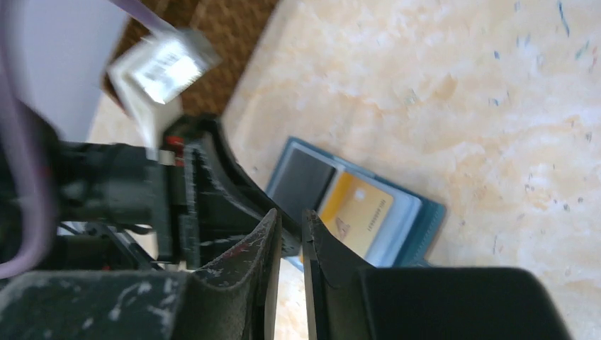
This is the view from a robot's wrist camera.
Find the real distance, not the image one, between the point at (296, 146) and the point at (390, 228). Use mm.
Approximately 116 mm.
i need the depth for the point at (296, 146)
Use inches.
Maybe 11 in.
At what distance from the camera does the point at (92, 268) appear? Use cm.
44 cm or so.
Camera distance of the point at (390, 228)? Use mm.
Roughly 220 mm from the viewpoint.
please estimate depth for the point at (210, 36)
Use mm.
Around 320 mm.
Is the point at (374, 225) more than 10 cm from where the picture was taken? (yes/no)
Yes
